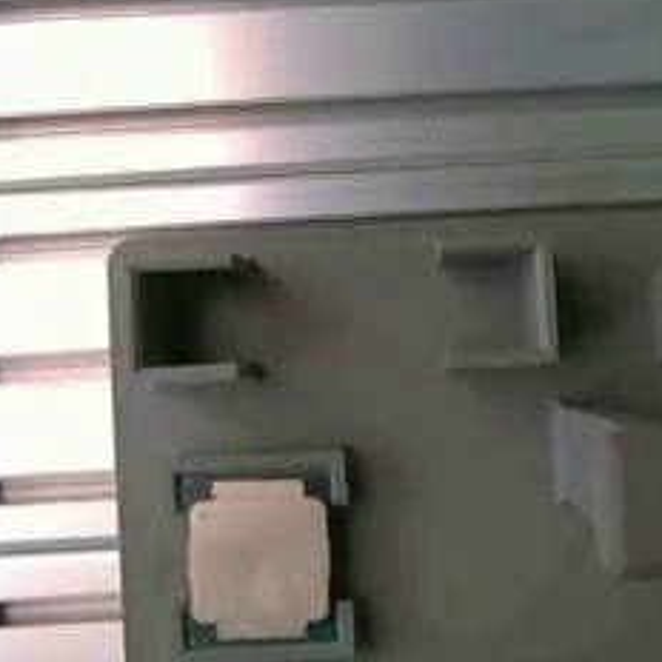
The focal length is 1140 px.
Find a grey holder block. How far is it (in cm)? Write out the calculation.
Position in the image: (652, 486)
Edges: (646, 420), (646, 577)
Apparent size = 577 - 420 = 157 px
Actual size ≈ 3.2 cm
Distance from the camera = focal length × actual size / apparent size = 1140 × 3.2 / 157 = 23.2 cm
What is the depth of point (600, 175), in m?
0.378
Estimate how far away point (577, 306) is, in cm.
37.1
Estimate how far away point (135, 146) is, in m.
0.376
